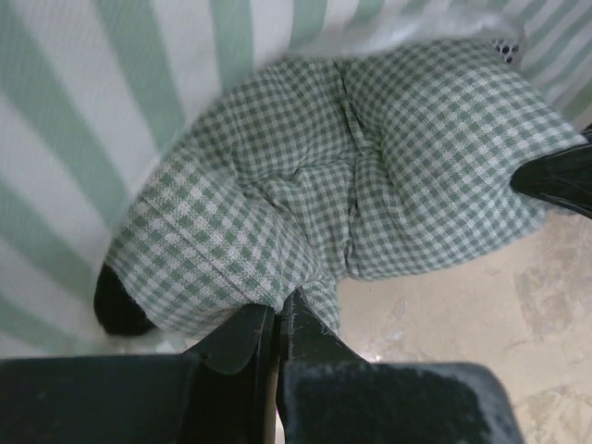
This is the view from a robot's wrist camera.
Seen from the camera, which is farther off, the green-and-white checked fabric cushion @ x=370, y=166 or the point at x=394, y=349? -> point at x=394, y=349
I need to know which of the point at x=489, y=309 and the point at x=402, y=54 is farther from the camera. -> point at x=489, y=309
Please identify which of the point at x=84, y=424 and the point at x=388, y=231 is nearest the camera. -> point at x=84, y=424
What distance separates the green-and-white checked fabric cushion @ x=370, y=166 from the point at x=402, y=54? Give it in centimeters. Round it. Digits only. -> 6
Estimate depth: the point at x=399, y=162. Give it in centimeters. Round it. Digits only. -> 18
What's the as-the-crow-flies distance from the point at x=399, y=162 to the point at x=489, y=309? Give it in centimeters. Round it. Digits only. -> 28
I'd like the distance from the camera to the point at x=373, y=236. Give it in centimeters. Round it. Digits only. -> 20
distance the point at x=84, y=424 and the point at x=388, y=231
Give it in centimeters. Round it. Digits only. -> 17
